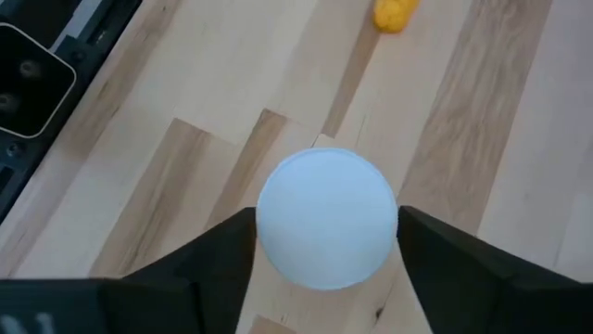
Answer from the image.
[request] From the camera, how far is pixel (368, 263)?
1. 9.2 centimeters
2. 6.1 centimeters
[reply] 1
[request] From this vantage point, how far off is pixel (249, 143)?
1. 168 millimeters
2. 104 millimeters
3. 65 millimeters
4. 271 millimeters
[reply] 1
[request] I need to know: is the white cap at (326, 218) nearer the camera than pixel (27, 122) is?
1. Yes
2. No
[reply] 1
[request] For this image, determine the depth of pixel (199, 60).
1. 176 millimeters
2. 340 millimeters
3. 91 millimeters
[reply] 1
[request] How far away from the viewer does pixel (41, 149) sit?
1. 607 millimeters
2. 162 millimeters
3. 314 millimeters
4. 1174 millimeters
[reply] 2
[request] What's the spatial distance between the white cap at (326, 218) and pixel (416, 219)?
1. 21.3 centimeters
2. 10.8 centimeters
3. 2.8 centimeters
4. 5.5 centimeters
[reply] 3
